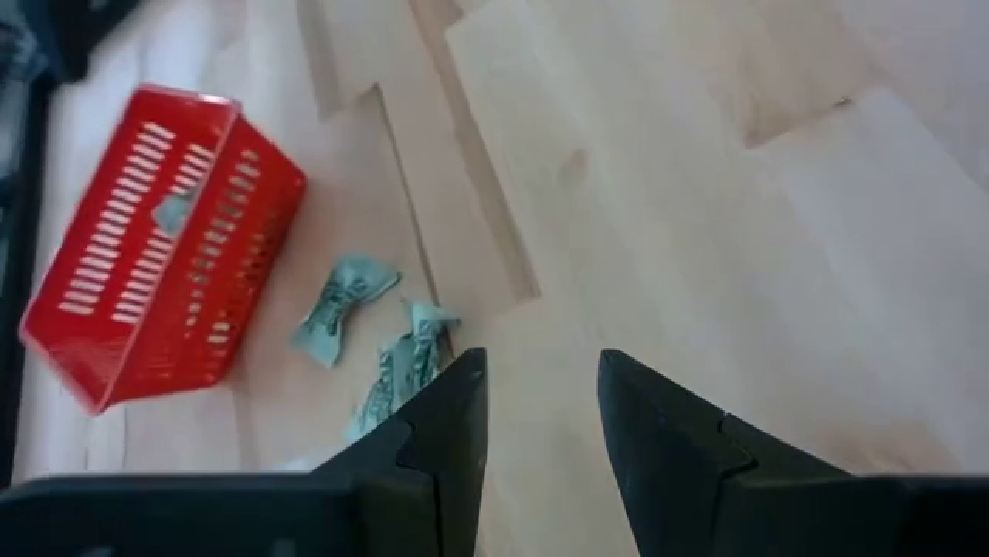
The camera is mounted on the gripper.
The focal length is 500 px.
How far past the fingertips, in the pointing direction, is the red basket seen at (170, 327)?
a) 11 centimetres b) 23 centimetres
a)
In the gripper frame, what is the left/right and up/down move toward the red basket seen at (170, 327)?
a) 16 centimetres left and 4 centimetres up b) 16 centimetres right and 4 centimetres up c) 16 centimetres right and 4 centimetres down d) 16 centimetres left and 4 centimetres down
d)
